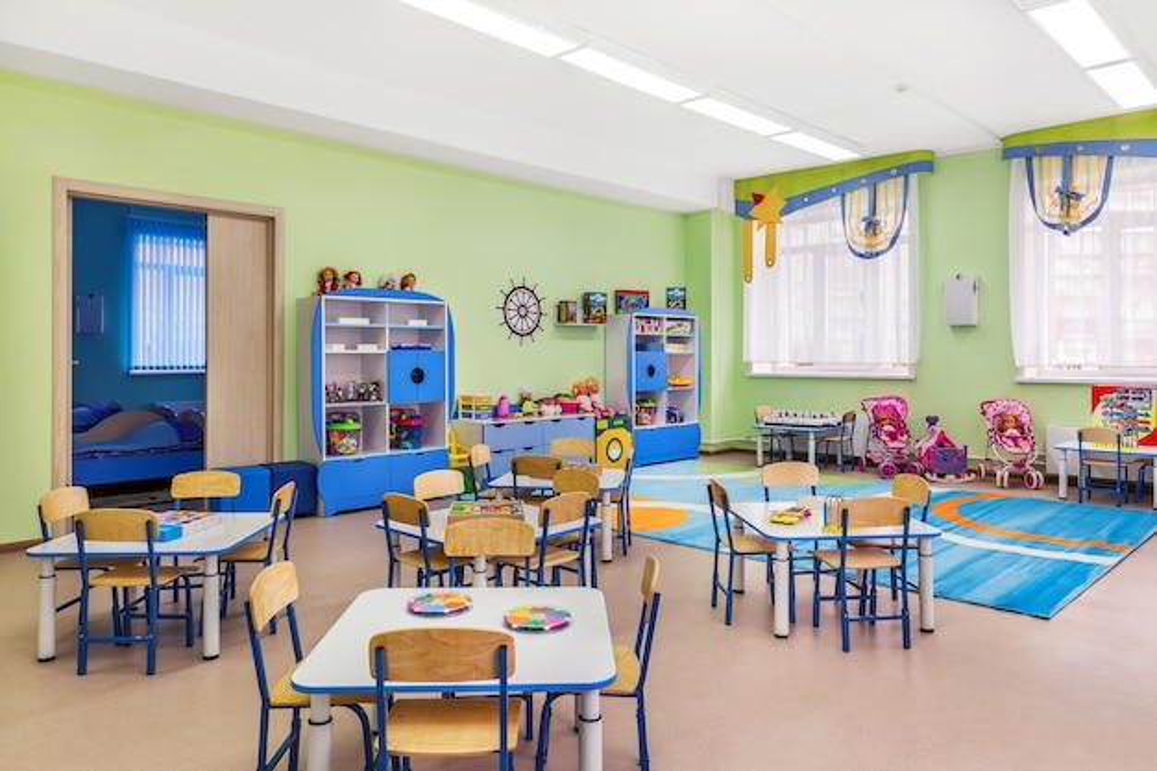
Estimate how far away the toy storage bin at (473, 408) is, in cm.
910.2
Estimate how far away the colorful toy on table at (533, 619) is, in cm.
266.6
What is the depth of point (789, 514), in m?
4.621
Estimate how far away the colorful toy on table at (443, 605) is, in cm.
282.8
